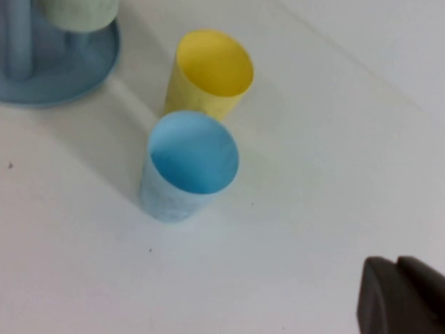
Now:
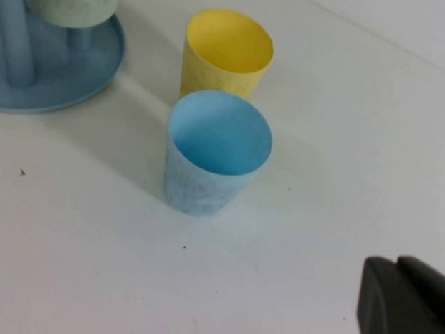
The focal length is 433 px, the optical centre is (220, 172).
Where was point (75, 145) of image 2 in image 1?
[62, 142]
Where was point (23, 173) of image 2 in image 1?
[11, 166]
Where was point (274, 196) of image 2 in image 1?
[239, 208]
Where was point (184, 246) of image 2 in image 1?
[149, 250]
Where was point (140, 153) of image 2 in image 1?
[122, 155]
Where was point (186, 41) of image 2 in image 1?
[175, 62]
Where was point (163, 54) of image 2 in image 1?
[155, 61]
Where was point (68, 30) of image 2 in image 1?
[67, 29]
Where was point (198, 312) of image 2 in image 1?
[155, 307]
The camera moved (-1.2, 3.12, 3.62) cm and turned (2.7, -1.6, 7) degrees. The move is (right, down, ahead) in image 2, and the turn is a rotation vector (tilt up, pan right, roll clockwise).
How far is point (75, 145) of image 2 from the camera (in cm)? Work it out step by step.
In image 1: (62, 142)
Lens distortion: small
Corrected for the turn = (62, 142) rotated by (-2.7, 1.6, -7) degrees = (75, 181)
Parallax in y = 181 - 145 = 36 px
Pixels from centre = 181 - 172 = 9 px
Depth = (focal length * move down - pixels from centre * move ahead) / parallax = (433 * 3.12 - 9 * 3.62) / 36 = (1350.96 - 32.58) / 36 = 1318.38 / 36 = 36.6 cm
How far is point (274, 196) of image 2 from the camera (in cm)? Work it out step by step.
In image 1: (239, 208)
Lens distortion: small
Corrected for the turn = (239, 208) rotated by (-2.7, 1.6, -7) degrees = (257, 225)
Parallax in y = 225 - 196 = 29 px
Pixels from centre = 225 - 172 = 53 px
Depth = (focal length * move down - pixels from centre * move ahead) / parallax = (433 * 3.12 - 53 * 3.62) / 29 = (1350.96 - 191.86) / 29 = 1159.1 / 29 = 40.0 cm
